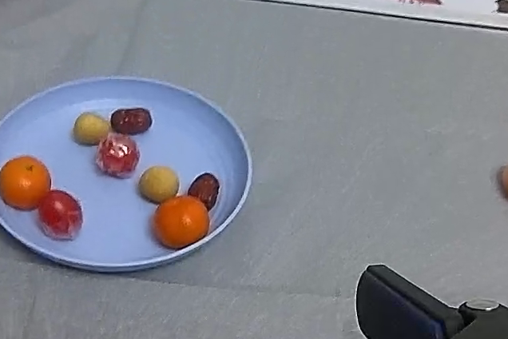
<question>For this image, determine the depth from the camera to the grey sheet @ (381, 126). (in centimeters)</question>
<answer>51</answer>
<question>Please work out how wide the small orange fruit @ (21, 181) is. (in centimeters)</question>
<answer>4</answer>
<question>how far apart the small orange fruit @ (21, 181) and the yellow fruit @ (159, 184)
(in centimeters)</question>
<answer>10</answer>
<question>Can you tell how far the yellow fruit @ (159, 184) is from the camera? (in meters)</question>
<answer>0.42</answer>
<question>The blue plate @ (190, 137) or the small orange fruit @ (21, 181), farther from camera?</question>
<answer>blue plate</answer>
